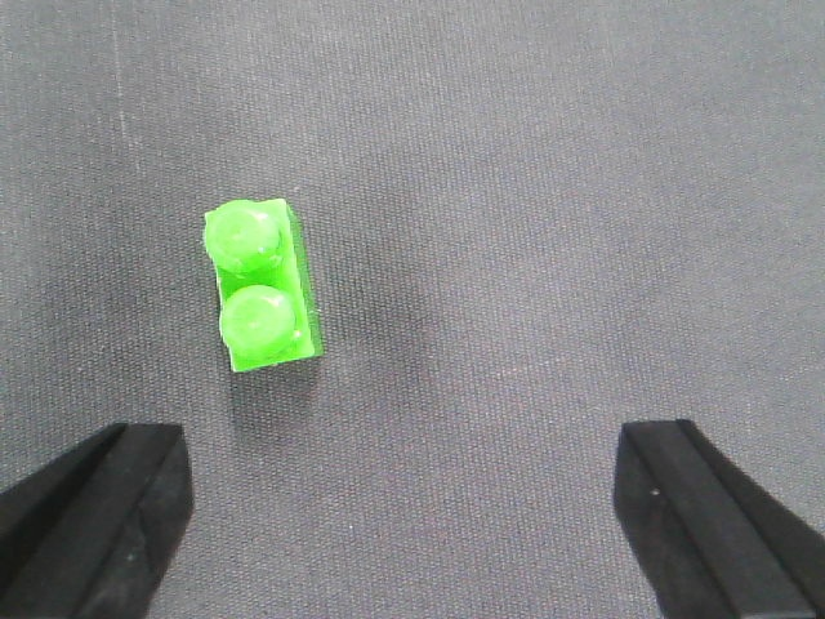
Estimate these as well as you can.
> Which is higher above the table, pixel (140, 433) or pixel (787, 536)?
Pixel (787, 536)
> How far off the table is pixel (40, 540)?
About 0.187 meters
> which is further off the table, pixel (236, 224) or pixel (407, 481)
Pixel (236, 224)
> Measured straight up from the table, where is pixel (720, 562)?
About 0.195 meters
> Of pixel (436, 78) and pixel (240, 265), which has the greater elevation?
Pixel (240, 265)
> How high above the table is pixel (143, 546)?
About 0.178 meters
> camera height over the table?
About 0.274 meters
